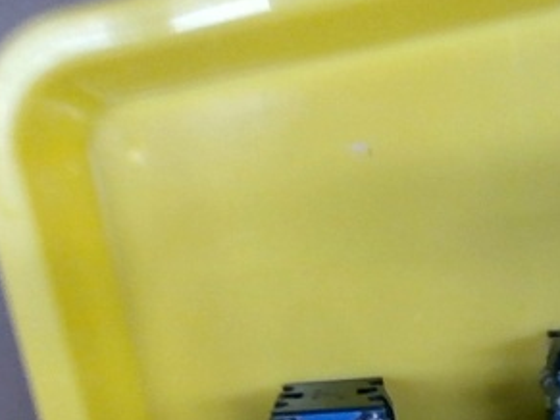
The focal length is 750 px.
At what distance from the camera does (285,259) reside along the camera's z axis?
0.756 ft

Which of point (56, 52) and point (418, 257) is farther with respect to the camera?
point (418, 257)

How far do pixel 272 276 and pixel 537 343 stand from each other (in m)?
0.084

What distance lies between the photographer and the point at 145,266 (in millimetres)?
236

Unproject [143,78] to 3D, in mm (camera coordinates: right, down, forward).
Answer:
(-40, -38, 221)

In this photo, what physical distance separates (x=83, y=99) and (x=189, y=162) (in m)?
0.036

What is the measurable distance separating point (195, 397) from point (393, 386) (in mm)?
64

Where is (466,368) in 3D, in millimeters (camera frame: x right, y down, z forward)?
(58, 50, 228)

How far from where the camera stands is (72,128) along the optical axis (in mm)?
224

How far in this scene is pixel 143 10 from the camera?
0.653ft

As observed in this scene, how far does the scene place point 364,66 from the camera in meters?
0.220

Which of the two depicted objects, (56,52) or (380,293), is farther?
(380,293)

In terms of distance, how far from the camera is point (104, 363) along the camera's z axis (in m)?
0.227

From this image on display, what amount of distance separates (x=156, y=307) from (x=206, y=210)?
0.116 ft

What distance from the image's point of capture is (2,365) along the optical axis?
0.250m

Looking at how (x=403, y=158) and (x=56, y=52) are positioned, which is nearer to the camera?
(x=56, y=52)

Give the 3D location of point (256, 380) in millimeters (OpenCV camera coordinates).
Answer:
(-7, 55, 237)

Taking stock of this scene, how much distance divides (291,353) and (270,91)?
0.081 metres

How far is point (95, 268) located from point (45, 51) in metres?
0.067

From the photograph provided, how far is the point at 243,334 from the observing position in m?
0.235

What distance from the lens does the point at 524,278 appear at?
8.74 inches
